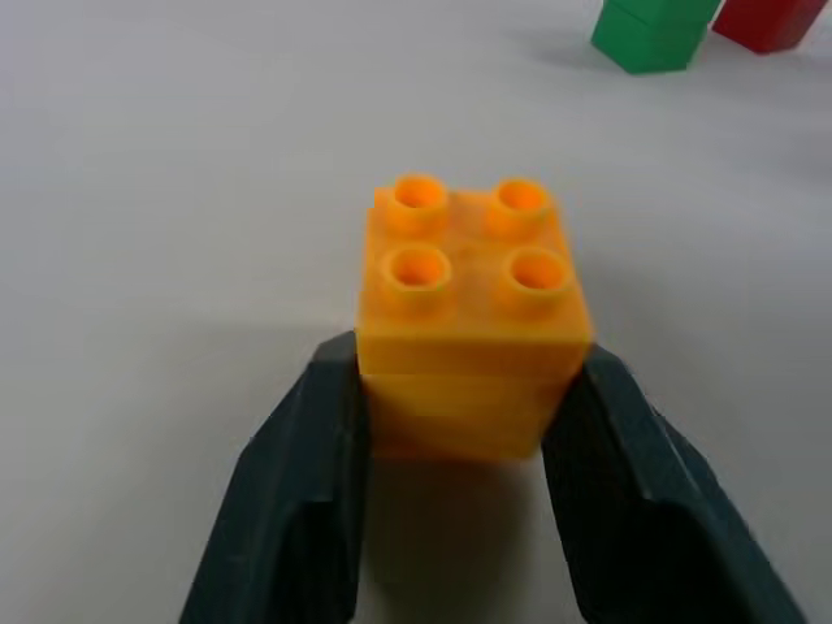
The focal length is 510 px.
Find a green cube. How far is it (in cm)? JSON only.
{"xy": [642, 48], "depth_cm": 20.6}
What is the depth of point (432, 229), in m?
0.081
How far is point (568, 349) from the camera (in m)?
0.069
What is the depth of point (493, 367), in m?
0.073
